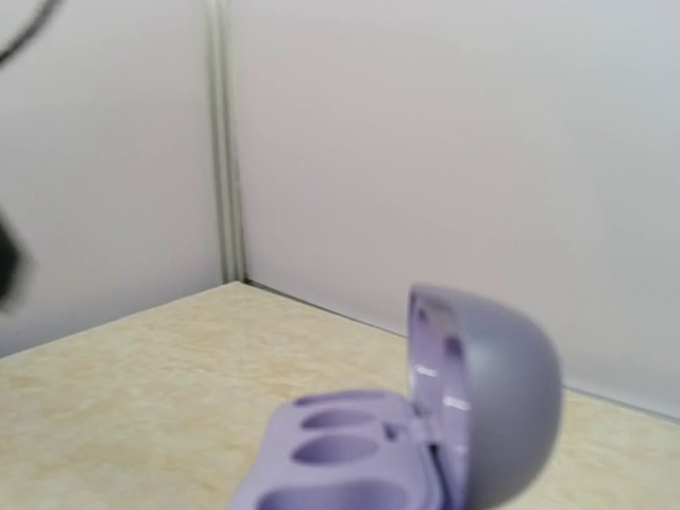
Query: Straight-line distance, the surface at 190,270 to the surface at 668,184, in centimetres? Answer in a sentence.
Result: The surface at 668,184 lies at a distance from the surface at 190,270 of about 73.8 centimetres.
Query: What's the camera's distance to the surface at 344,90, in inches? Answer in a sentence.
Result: The distance from the camera to the surface at 344,90 is 28.7 inches.
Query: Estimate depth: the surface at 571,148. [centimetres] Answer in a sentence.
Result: The camera is separated from the surface at 571,148 by 53.6 centimetres.
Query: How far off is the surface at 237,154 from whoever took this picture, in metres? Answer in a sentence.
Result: Along the camera's viewing axis, the surface at 237,154 is 0.919 metres out.
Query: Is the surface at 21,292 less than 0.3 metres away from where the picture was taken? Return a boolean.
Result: False
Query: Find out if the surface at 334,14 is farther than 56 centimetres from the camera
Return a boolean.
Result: True
